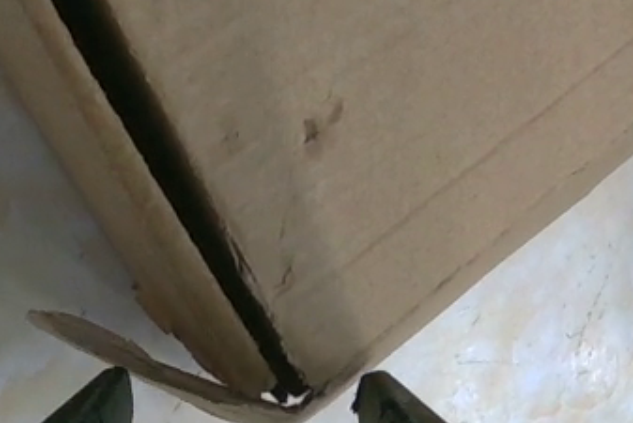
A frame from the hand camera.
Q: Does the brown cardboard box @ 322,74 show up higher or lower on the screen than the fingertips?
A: Higher.
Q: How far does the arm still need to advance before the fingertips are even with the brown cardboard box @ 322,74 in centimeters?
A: 0.7
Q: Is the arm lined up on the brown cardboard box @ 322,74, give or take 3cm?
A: No.
